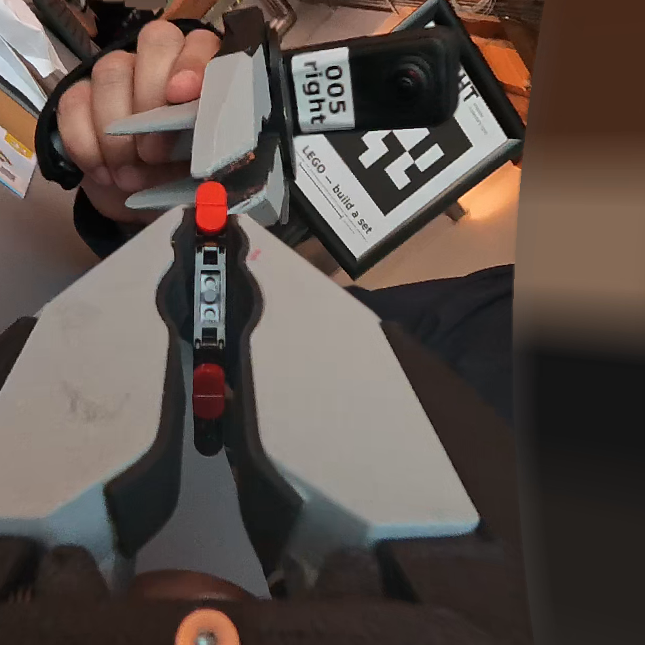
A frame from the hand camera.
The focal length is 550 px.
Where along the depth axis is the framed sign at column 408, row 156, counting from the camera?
77.3 cm

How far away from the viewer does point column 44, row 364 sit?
7.9 cm

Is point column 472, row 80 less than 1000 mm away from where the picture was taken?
Yes

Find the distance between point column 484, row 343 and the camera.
39.6 cm

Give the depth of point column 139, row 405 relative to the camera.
7.6 cm

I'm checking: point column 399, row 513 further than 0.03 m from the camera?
Yes

